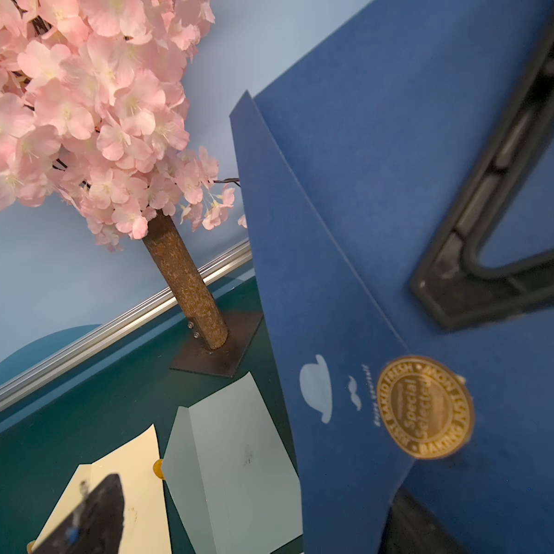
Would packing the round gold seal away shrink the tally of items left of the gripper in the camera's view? No
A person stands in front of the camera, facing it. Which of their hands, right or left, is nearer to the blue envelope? Left
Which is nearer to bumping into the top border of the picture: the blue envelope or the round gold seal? The blue envelope
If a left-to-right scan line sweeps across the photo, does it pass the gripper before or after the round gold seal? Before
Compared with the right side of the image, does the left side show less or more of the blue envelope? Less
